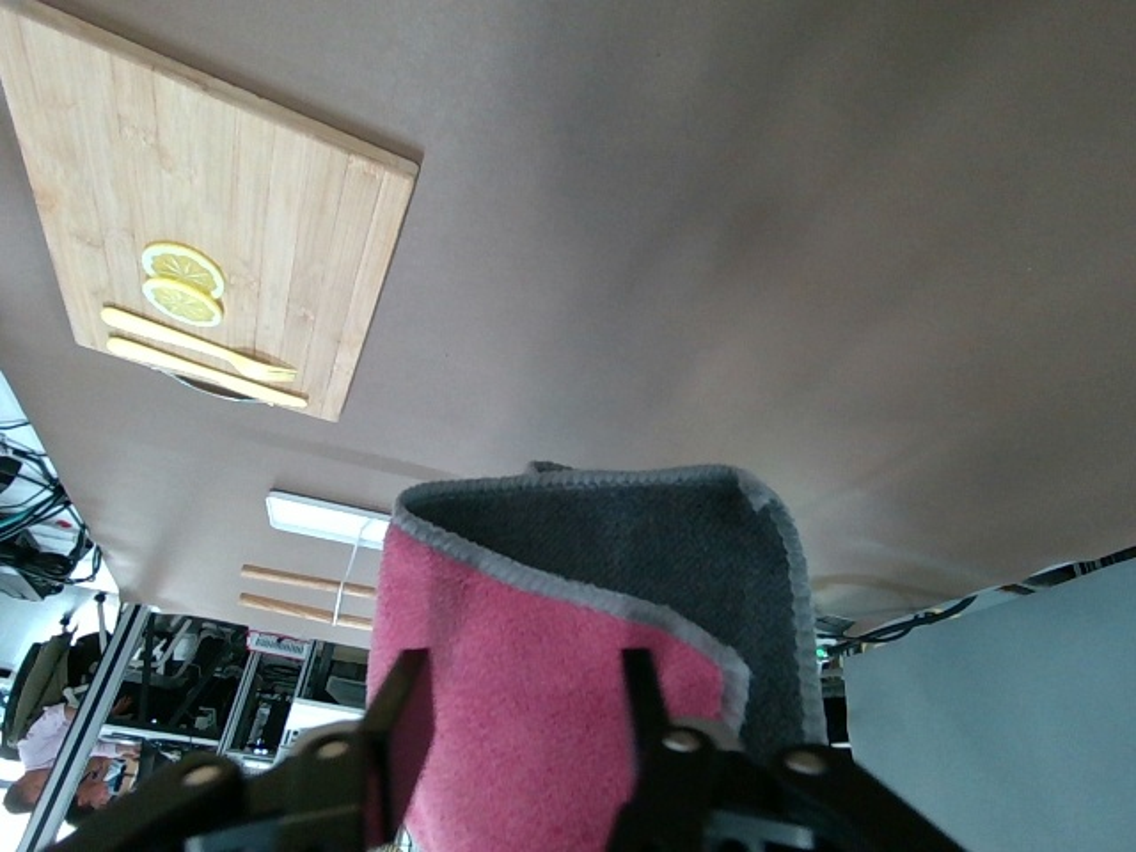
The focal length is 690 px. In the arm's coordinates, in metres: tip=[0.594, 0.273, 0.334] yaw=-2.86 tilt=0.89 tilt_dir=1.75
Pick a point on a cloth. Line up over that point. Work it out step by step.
Cloth: pixel (526, 577)
Where the gripper would land: (527, 678)
Offset right in the picture ≈ -0.003 m
Offset up in the picture ≈ 0.006 m
Picture right, in the arm's axes = (cos(yaw), sin(yaw)) = (cos(-2.86), sin(-2.86)) = (-0.961, -0.278)
Picture up, in the arm's axes = (-sin(yaw), cos(yaw)) = (0.278, -0.961)
Move = offset right × picture right + offset up × picture up = -0.003 × (-0.961, -0.278) + 0.006 × (0.278, -0.961) = (0.005, -0.005) m
Target = tip + move = (0.594, 0.273) + (0.005, -0.005) = (0.599, 0.268) m
Distance to move = √(0.005² + (-0.005)²) = 0.007 m
Lined up already (within 0.02 m)? 0.007 < 0.02, so yes
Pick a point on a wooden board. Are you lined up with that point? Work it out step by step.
Wooden board: pixel (148, 149)
Where the gripper would land: (527, 678)
Offset right in the picture ≈ -0.296 m
Offset up in the picture ≈ -0.098 m (as if seen from straight overhead; perspective puts the point's pixel above the landing spot)
Picture right, in the arm's axes = (cos(yaw), sin(yaw)) = (cos(-2.86), sin(-2.86)) = (-0.961, -0.278)
Picture up, in the arm's axes = (-sin(yaw), cos(yaw)) = (0.278, -0.961)
Move = offset right × picture right + offset up × picture up = -0.296 × (-0.961, -0.278) + (-0.098) × (0.278, -0.961) = (0.257, 0.176) m
Target = tip + move = (0.594, 0.273) + (0.257, 0.176) = (0.851, 0.449) m
Distance to move = √(0.257² + 0.176²) = 0.311 m
Lined up (within 0.02 m)? 0.311 ≥ 0.02, so no
